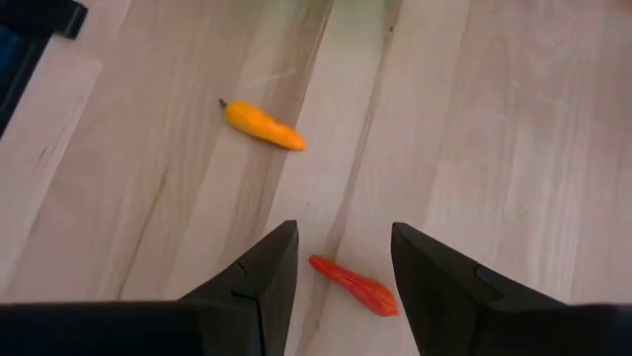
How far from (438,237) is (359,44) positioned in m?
0.137

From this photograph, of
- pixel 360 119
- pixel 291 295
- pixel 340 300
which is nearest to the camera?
pixel 291 295

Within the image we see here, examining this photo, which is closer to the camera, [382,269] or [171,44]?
[382,269]

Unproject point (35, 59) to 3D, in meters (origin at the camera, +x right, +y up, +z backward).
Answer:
(-0.195, 0.082, -0.218)

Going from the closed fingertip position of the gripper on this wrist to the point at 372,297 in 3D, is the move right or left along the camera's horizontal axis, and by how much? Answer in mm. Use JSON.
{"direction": "right", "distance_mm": 20}

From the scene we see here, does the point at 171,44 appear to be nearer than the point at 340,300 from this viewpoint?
No

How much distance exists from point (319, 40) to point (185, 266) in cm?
17.1

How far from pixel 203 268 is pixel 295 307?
0.059m

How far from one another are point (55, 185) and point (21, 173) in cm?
2.5

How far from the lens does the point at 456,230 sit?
19.5 cm

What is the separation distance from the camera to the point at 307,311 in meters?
0.186

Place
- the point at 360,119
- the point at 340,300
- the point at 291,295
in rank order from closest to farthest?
the point at 291,295 → the point at 340,300 → the point at 360,119

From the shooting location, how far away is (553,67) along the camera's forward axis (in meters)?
0.215

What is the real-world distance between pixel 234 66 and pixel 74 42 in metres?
0.115

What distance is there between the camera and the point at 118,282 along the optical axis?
0.189m

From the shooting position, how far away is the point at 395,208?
0.648 ft

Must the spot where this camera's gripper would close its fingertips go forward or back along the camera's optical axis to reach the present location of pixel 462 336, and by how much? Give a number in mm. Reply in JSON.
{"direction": "back", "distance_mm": 44}

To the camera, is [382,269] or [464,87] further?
[464,87]

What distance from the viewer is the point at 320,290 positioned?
0.618ft

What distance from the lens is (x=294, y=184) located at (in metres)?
0.200

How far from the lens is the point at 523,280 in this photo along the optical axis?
0.620 feet

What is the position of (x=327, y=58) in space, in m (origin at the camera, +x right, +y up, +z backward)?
(0.006, 0.082, -0.217)

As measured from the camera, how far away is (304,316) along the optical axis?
0.185 meters

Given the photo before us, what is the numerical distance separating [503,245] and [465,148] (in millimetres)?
63

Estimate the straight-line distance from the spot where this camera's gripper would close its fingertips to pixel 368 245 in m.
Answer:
0.089

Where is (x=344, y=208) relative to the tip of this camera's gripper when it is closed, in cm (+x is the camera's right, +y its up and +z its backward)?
(0.5, 0.1, -8.8)

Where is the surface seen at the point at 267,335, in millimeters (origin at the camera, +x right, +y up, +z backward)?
(-10, -32, -65)
